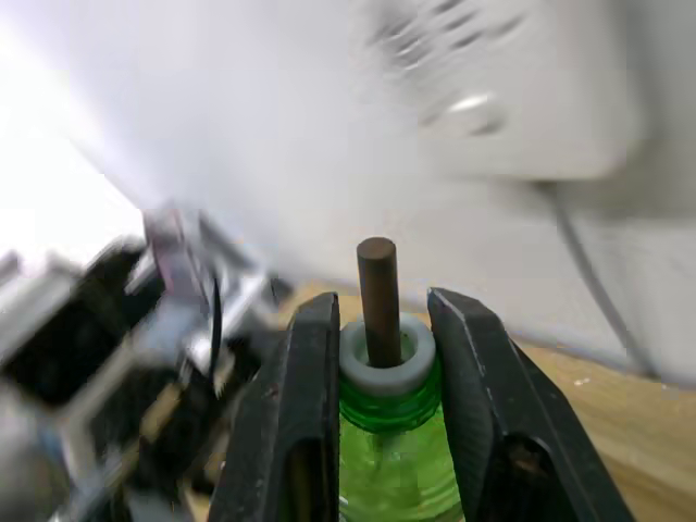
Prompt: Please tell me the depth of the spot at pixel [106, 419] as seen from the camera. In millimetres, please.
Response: about 172 mm

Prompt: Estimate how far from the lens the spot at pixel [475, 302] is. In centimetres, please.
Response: about 8.6 cm

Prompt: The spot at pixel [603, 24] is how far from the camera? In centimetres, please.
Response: about 12.3 cm

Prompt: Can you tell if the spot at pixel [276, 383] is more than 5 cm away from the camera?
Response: yes

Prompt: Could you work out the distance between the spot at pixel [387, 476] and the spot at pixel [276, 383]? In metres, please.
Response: about 0.043 m

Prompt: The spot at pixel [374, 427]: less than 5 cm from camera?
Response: no

